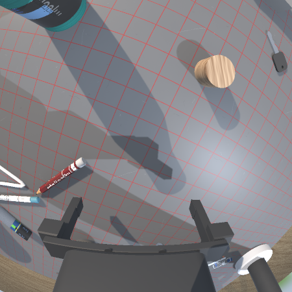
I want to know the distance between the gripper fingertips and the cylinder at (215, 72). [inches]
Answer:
5.3
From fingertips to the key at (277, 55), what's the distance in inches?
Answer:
8.8
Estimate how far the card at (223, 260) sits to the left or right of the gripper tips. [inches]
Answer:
right 6.5
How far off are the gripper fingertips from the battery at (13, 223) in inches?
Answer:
7.8
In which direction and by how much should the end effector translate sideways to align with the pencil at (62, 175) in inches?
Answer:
left 3.1
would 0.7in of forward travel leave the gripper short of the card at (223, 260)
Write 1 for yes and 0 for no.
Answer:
1
